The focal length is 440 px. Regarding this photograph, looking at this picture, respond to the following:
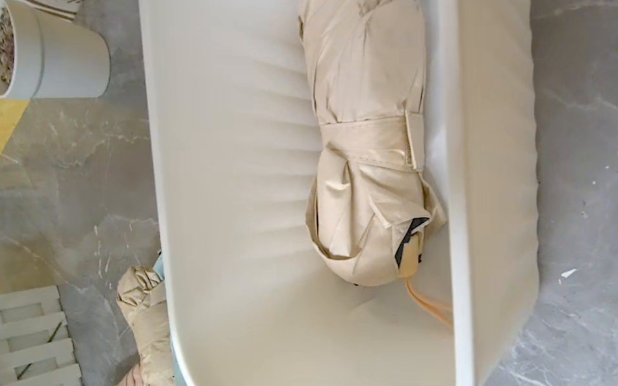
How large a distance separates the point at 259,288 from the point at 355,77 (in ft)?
0.416

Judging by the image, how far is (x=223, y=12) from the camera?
262mm

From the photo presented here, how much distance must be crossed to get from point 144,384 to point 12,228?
1.664 feet

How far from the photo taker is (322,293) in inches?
11.49

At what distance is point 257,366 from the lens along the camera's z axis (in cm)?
23.8

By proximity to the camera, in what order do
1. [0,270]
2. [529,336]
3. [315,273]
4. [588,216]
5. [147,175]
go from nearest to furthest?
1. [588,216]
2. [529,336]
3. [315,273]
4. [147,175]
5. [0,270]

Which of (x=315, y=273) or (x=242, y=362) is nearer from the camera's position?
(x=242, y=362)

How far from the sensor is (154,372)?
16.45 inches

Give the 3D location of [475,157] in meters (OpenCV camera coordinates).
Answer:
(0.054, -0.010, 0.134)

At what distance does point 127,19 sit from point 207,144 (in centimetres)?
35.0

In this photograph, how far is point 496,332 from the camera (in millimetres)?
147

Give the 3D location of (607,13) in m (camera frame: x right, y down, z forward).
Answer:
(0.155, -0.087, 0.211)

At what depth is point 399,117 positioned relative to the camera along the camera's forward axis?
0.838ft

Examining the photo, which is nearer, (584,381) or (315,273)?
(584,381)

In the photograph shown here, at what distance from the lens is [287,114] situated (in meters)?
0.293

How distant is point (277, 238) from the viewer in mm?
279

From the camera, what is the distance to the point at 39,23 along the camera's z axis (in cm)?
50.9

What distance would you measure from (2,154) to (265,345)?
72.8 cm

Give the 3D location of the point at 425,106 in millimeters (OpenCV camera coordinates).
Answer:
(77, -52, 279)

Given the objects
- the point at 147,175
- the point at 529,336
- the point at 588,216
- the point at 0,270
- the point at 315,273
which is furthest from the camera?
the point at 0,270

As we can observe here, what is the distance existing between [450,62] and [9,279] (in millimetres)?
896

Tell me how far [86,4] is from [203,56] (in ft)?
1.371
